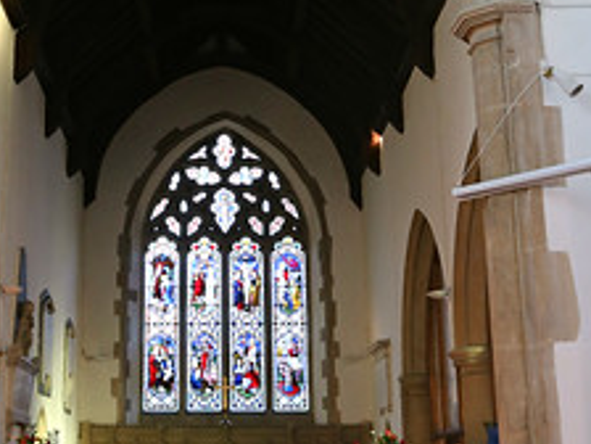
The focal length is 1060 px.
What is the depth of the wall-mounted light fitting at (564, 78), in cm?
482.8
